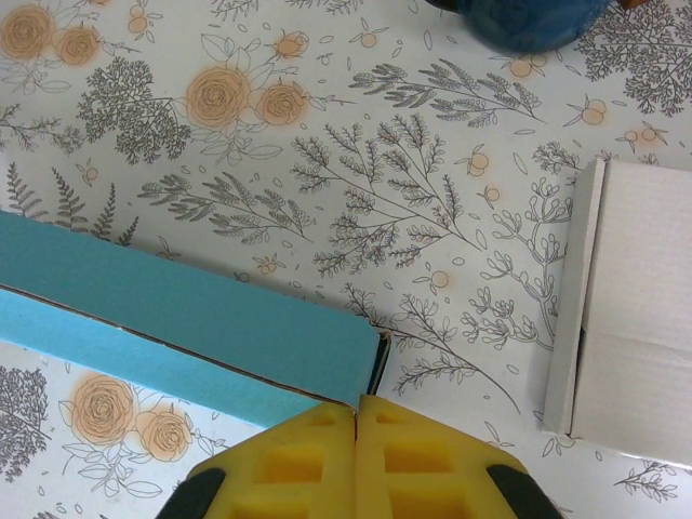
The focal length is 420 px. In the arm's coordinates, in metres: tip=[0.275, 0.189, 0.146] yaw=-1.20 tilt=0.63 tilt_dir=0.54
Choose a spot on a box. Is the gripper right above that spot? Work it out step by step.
Box: at (619, 395)
Spot straight below the gripper: (382, 371)
Gap right in the image ≈ 0.104 m
Gap up in the image ≈ -0.008 m
Image right, in the arm's axes = (cos(yaw), sin(yaw)) = (cos(-1.20), sin(-1.20)) = (0.362, -0.932)
Image up, in the arm's axes = (-sin(yaw), cos(yaw)) = (0.932, 0.362)
Move = gap right × image right + gap up × image up = 0.104 × (0.362, -0.932) + (-0.008) × (0.932, 0.362) = (0.030, -0.100) m
Goal = tip + move = (0.275, 0.189) + (0.030, -0.100) = (0.305, 0.089) m
Distance to move = √(0.030² + (-0.100)²) = 0.104 m
Lined up (within 0.02 m)? 0.104 ≥ 0.02, so no
